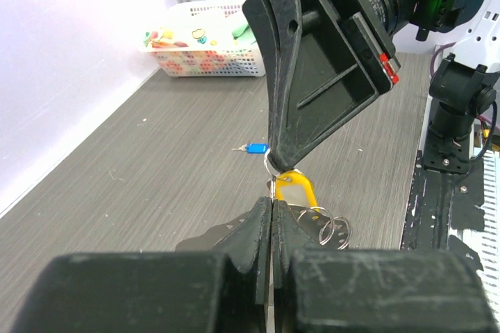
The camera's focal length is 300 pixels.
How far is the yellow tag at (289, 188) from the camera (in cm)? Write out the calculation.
Physical size: about 2.1 cm
Endpoints: (275, 188), (313, 188)
Size in pixels = 313 - 275 = 38 px
Depth = focal length * physical size / size in pixels = 300 * 2.1 / 38 = 16.6 cm
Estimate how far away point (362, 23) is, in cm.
17.7
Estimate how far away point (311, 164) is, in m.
0.555
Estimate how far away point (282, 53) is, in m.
0.175
